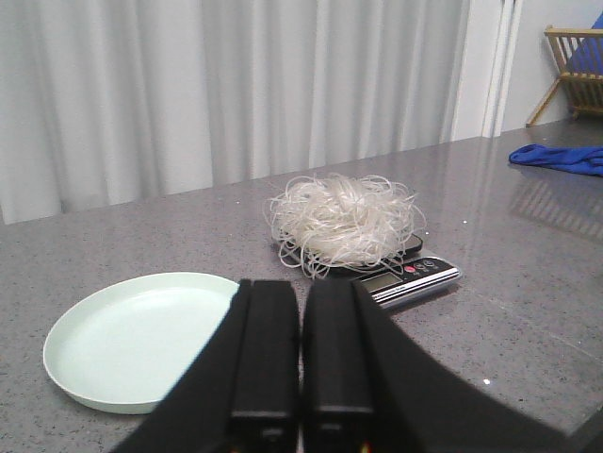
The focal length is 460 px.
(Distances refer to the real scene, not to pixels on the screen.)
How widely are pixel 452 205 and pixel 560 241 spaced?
16.9 cm

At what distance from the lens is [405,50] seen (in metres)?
1.02

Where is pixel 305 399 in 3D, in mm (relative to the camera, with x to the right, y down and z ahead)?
(1, 33, 80)

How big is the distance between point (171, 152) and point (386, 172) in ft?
1.38

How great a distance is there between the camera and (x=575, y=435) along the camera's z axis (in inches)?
13.11

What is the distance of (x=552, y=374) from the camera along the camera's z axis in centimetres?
39.2

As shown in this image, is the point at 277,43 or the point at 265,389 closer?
the point at 265,389

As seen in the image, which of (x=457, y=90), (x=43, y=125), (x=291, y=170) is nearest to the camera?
(x=43, y=125)

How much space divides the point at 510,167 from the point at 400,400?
100.1cm

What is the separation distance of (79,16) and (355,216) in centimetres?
48.1

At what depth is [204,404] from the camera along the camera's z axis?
0.228ft

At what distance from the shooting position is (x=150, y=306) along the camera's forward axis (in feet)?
1.54

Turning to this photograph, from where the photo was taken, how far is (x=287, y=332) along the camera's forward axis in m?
0.09

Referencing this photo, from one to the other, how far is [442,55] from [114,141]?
76.2 cm

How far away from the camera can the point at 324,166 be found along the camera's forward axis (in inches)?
37.86

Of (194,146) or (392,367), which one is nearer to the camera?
(392,367)

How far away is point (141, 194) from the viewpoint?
78.0cm

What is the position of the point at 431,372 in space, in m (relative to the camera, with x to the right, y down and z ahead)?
(0.021, 0.027, 0.075)

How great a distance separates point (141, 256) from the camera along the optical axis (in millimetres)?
575

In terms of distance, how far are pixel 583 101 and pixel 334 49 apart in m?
0.93

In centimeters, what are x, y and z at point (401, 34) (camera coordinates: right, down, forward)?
(21.5, -36.9, 100.3)

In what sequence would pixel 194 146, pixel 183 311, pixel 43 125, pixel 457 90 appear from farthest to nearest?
pixel 457 90 → pixel 194 146 → pixel 43 125 → pixel 183 311

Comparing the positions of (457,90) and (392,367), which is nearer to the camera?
(392,367)
